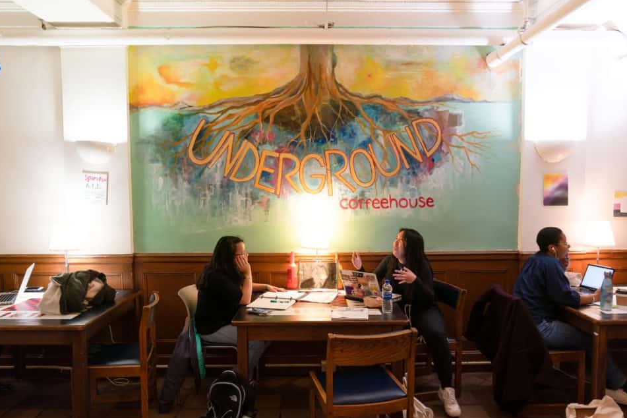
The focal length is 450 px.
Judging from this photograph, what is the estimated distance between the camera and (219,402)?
280cm

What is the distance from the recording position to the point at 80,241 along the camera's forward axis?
152 inches

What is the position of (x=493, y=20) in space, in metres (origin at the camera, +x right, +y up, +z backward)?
(1.57, 1.64, -3.95)

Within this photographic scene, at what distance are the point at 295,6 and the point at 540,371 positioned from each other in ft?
11.1

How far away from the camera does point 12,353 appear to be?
404 centimetres

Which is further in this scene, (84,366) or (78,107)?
(78,107)

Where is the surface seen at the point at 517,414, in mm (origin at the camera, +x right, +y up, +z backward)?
(1458, -1464, -3196)

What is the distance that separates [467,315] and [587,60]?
2525mm

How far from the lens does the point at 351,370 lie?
2945 millimetres

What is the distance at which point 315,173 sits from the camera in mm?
4051

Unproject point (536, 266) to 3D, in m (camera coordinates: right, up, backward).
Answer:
(1.67, -0.43, -3.36)

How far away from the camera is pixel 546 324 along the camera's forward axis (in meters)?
3.31

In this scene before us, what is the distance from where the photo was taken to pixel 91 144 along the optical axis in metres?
3.88

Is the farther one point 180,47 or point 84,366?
point 180,47

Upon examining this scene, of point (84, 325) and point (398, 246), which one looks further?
point (398, 246)

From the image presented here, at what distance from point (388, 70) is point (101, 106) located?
2.53 m

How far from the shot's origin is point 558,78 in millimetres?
4006

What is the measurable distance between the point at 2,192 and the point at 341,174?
2999 mm

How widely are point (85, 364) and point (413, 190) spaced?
2.87 metres

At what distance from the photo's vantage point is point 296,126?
4020 mm

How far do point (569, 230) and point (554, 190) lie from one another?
0.39 metres
